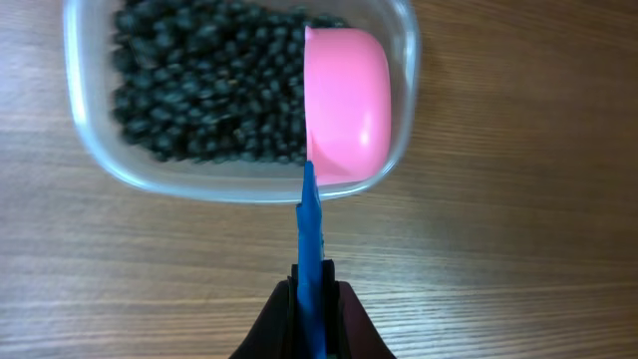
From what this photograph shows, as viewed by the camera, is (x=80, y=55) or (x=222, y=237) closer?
(x=80, y=55)

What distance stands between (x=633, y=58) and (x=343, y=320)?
1.204ft

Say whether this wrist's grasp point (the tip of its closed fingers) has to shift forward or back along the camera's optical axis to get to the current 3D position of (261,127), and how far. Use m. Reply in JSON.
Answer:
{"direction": "forward", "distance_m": 0.101}

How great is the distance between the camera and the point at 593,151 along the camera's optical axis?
0.29 meters

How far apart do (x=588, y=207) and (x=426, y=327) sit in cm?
19.2

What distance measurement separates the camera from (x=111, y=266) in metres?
0.23

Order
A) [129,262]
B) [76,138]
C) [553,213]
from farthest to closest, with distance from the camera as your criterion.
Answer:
[553,213]
[129,262]
[76,138]

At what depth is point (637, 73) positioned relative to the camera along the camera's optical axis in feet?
0.93

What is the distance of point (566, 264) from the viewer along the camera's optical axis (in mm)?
313

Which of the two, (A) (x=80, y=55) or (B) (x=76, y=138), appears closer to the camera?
(A) (x=80, y=55)

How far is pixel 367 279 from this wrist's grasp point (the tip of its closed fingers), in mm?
188

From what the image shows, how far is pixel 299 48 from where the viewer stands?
0.19 meters

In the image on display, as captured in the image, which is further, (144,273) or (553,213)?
(553,213)

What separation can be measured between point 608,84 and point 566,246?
0.496ft

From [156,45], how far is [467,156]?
0.770ft

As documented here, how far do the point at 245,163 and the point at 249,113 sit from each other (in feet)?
0.10

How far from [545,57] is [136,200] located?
33.4 centimetres

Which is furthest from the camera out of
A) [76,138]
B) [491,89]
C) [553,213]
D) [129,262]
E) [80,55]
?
[553,213]

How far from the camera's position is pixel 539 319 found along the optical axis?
0.32 meters

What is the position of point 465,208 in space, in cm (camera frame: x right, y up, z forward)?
(12.8, -2.6, 27.6)

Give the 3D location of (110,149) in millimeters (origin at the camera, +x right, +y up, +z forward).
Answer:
(-94, 14, 146)

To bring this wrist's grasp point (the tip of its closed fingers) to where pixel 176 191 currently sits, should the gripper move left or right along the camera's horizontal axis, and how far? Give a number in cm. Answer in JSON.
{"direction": "left", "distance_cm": 6.8}

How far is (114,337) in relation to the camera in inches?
9.33

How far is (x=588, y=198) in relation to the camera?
30.1cm

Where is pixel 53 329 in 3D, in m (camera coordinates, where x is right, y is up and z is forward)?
(-0.186, -0.107, 0.227)

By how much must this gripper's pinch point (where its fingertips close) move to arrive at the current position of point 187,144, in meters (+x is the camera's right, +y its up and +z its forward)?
(-0.069, 0.054, 0.079)

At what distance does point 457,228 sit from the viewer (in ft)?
0.91
